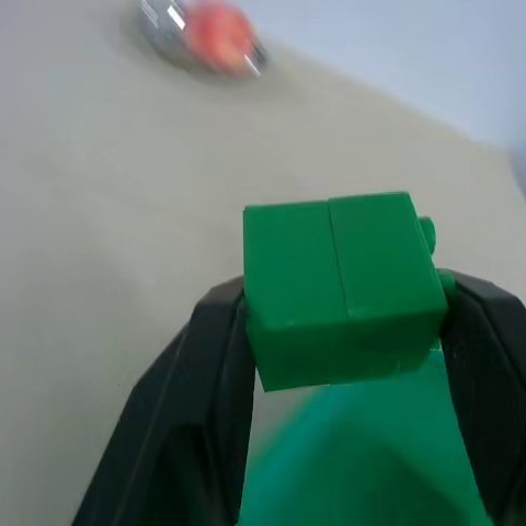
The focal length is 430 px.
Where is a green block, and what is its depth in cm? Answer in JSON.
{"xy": [347, 304], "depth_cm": 8.4}
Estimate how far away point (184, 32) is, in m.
0.412
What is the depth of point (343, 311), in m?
0.083
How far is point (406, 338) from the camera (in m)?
0.089
